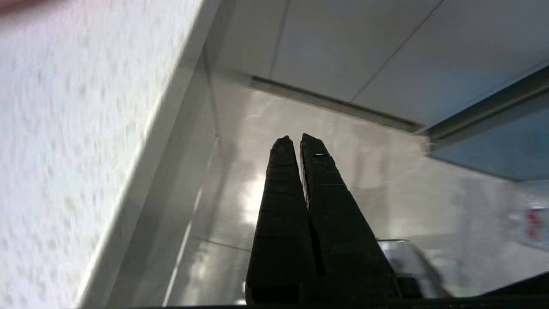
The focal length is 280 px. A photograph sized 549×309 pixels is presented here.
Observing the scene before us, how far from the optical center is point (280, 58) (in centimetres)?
85.4

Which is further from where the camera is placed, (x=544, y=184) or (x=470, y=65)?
(x=544, y=184)

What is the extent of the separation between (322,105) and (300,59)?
29.1cm

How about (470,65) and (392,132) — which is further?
(392,132)

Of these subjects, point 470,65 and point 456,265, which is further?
point 456,265

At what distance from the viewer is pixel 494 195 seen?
1116 millimetres

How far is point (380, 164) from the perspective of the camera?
1072 millimetres

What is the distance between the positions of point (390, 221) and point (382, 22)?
2.270 ft

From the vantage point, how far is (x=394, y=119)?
110.1 centimetres

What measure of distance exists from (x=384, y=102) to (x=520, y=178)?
2.202 ft

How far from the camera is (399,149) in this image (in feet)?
3.598

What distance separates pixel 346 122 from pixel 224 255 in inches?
26.03

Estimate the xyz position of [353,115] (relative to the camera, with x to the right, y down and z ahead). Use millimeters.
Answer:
(319, -172, 1097)

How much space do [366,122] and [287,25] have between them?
0.545 meters

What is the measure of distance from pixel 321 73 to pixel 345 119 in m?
0.273

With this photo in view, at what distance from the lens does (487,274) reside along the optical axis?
1.033 m

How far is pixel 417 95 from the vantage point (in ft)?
2.873

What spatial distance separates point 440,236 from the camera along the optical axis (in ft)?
3.421

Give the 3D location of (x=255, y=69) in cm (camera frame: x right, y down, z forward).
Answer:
(-5.5, -30.0, 93.7)

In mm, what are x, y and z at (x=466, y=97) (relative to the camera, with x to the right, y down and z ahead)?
(588, -186, 835)

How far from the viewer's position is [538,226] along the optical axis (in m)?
0.987
